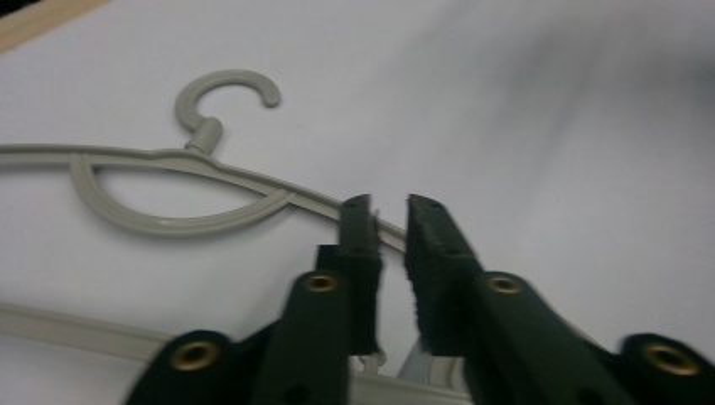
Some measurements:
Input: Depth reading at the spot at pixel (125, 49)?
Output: 10.9 inches or so.
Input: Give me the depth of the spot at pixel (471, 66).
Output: Close to 10.8 inches.
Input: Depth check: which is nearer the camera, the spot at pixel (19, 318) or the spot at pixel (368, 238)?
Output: The spot at pixel (368, 238), it seems.
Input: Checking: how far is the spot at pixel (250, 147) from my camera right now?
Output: 8.8 inches from the camera.
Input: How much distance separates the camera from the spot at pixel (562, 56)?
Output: Approximately 11.1 inches.
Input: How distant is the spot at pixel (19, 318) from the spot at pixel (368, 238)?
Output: Roughly 7.0 inches.
